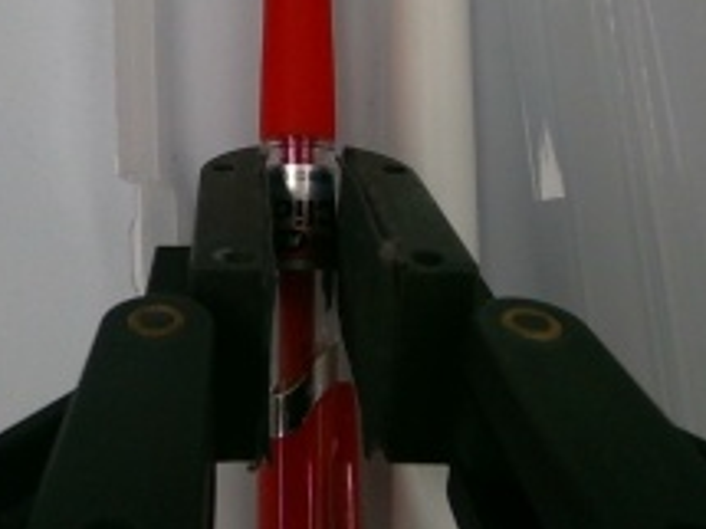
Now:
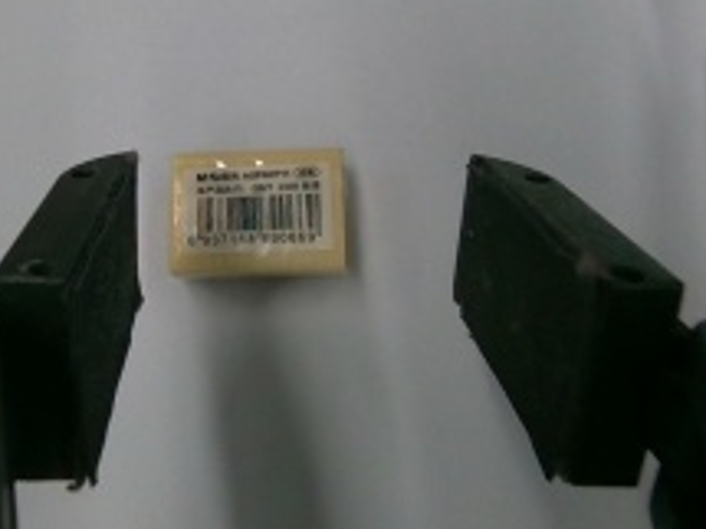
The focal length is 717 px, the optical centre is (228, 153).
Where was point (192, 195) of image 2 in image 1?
out of view
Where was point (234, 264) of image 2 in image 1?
out of view
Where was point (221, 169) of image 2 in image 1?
out of view
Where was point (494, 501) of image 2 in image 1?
out of view
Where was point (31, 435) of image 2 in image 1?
on the gripper
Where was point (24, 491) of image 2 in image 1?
out of view
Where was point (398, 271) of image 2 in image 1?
out of view
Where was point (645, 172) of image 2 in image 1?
out of view
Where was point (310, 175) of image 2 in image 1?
out of view
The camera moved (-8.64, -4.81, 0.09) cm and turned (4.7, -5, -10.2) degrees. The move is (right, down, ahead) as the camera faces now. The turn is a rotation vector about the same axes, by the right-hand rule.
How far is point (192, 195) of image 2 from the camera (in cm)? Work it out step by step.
Same point in image 1: out of view, so can't triangulate
Estimated depth ≈ 13.3 cm
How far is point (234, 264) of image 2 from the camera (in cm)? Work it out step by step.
Same point in image 1: out of view, so can't triangulate
Estimated depth ≈ 12.9 cm
